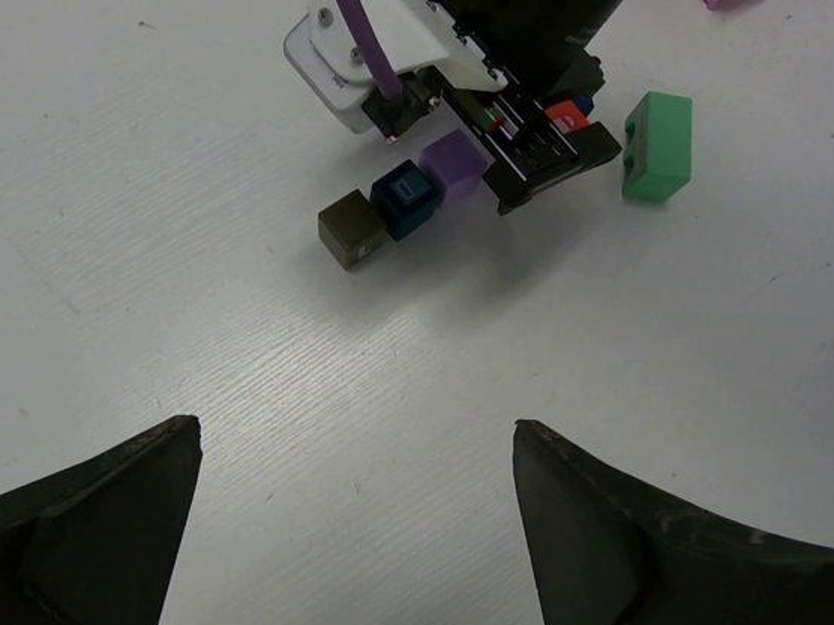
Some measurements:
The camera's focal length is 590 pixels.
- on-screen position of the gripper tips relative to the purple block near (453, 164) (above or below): below
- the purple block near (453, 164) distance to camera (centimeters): 34.6
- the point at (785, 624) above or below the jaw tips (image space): below
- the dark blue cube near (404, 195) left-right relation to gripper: right
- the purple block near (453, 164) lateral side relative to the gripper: right
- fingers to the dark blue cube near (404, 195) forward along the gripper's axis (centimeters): 20.9
